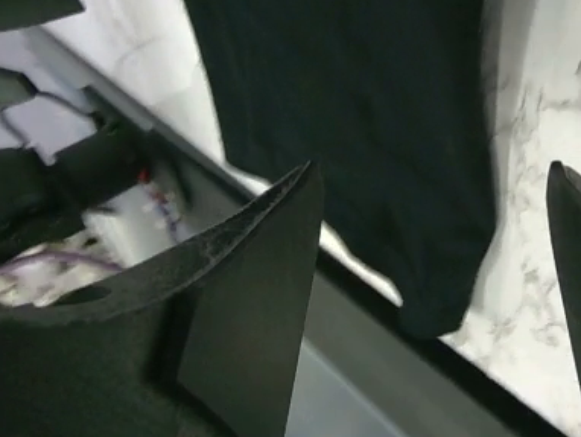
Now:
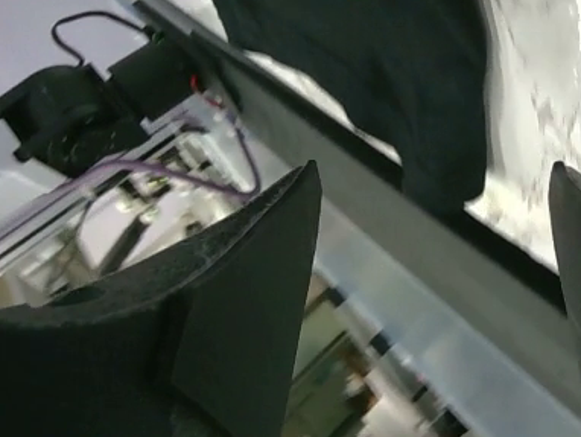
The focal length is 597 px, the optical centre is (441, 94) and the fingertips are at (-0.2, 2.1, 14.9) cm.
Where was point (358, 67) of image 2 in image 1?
[369, 216]
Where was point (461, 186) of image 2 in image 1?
[451, 320]
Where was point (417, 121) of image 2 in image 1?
[421, 265]
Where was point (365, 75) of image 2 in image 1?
[375, 222]
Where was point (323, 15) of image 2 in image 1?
[349, 173]
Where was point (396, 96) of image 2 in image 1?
[402, 243]
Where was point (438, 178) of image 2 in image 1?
[436, 314]
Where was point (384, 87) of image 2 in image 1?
[391, 234]
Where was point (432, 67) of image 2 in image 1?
[445, 229]
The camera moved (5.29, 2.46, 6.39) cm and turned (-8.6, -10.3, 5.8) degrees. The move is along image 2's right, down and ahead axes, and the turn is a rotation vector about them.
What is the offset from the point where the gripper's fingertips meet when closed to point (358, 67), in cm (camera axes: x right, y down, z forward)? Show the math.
Same point in image 1: (369, 216)
Lens distortion: small
With the camera's turn undone = (369, 216) rotated by (8.6, 10.3, -5.8) degrees = (485, 125)
Parallax in x = 485 - 358 = 127 px
Pixels from centre = 485 - 441 = 44 px
Depth = (focal length × move right - pixels from centre × move ahead) / parallax = (597 × 5.29 - 44 × 6.39) / 127 = (3158.13 - 281.16) / 127 = 2876.97 / 127 = 22.7 cm
Right of the camera = (x - centre x) × depth / focal length = (358 - 441) × 22.7 / 597 = -3.2 cm
Down from the camera = (y - centre y) × depth / focal length = (67 - 94) × 22.7 / 597 = -1.0 cm
Offset = (right, down, depth) - fingertips = (-3.2, -1.0, 22.7) - (-0.2, 2.1, 14.9) = (-3.0, -3.1, 7.8) cm
Between the fingers? no
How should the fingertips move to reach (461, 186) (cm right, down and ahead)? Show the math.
Same point in image 1: (451, 320)
Lens distortion: small
With the camera's turn undone = (451, 320) rotated by (8.6, 10.3, -5.8) degrees = (575, 219)
Parallax in x = 575 - 461 = 114 px
Pixels from centre = 575 - 441 = 134 px
Depth = (focal length × move right - pixels from centre × move ahead) / parallax = (597 × 5.29 - 134 × 6.39) / 114 = (3158.13 - 856.26) / 114 = 2301.87 / 114 = 20.2 cm
Right of the camera = (x - centre x) × depth / focal length = (461 - 441) × 20.2 / 597 = 0.7 cm
Down from the camera = (y - centre y) × depth / focal length = (186 - 94) × 20.2 / 597 = 3.1 cm
Offset = (right, down, depth) - fingertips = (0.7, 3.1, 20.2) - (-0.2, 2.1, 14.9) = (0.9, 1.0, 5.3) cm
Between the fingers? no
